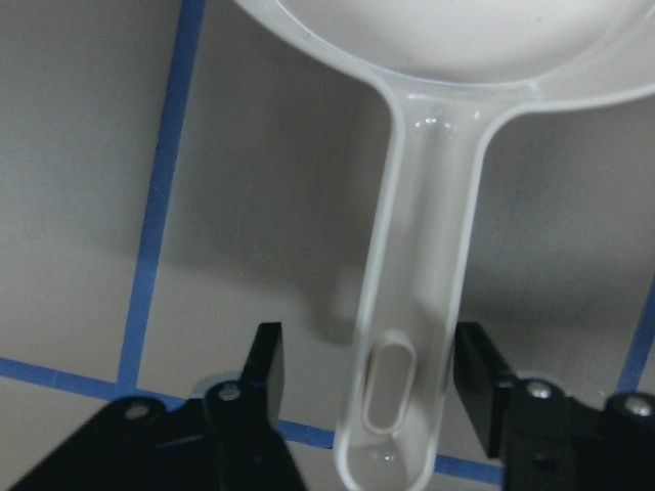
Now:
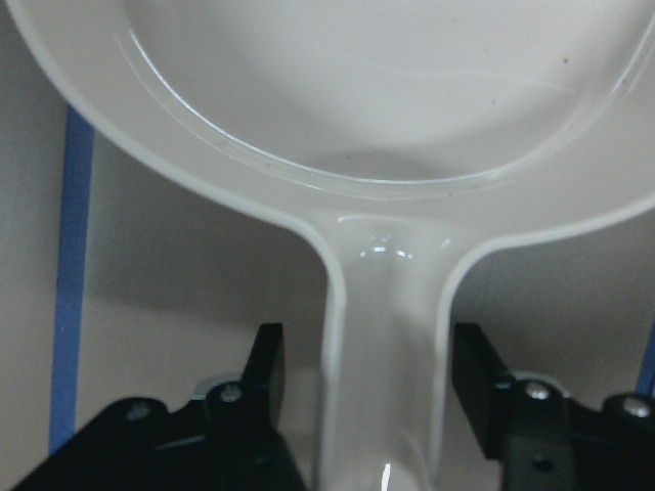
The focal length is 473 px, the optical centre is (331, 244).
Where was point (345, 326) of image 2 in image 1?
[402, 181]
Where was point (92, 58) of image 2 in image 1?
out of view
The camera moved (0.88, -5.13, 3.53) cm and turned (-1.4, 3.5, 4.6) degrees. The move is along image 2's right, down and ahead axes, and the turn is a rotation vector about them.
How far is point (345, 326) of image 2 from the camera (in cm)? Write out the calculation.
Match in image 1: (402, 181)
Lens distortion: small
With the camera's turn undone = (402, 181) rotated by (1.4, -3.5, -4.6) degrees = (367, 165)
Parallax in y = 165 - 326 = -161 px
Pixels from centre = 165 - 244 = -79 px
Depth = (focal length * move down - pixels from centre * move ahead) / parallax = (473 * (-5.13) - (-79) * 3.53) / (-161) = (-2426.49 - (-278.87)) / (-161) = -2147.62 / (-161) = 13.3 cm
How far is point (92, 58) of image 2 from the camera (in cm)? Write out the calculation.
Match in image 1: out of view, so can't triangulate
Depth by eye ≈ 14.9 cm
